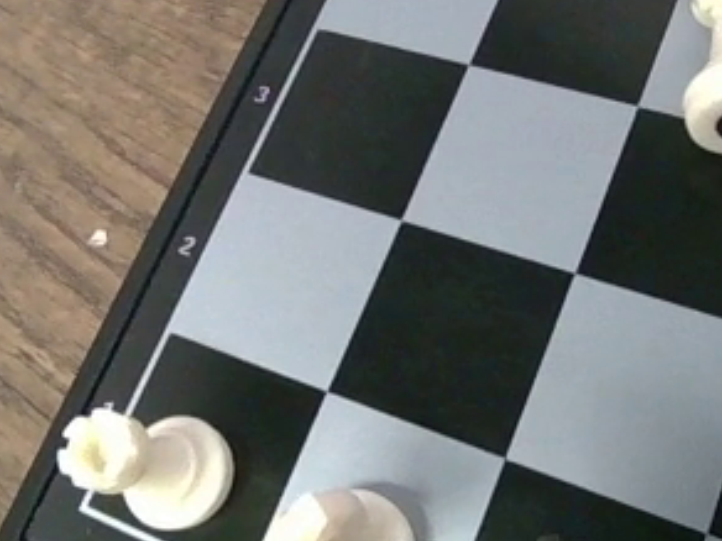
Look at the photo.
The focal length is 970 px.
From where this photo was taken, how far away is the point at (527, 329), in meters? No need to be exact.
0.15
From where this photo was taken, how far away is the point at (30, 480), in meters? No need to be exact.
0.17
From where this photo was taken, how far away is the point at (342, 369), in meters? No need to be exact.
0.16
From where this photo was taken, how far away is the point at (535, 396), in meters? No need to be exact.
0.15
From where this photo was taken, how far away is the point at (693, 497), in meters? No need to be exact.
0.14
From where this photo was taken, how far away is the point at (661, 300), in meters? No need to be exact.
0.15
